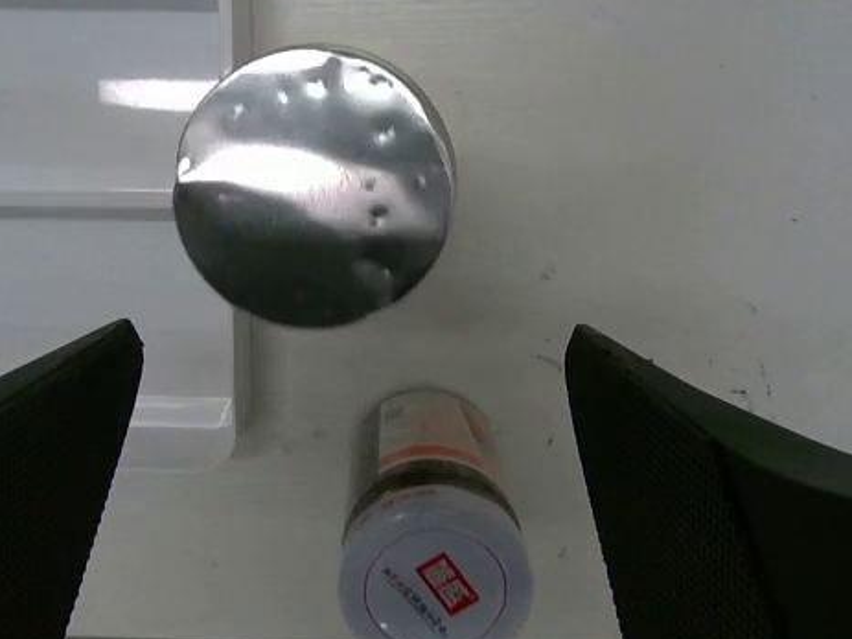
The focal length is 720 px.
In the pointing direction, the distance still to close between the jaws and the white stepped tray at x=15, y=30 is 16.0 cm.
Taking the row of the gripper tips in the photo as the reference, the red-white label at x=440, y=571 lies below it.
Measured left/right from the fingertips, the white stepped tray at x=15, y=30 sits 13.6 cm to the left.
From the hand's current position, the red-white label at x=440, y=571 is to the right.
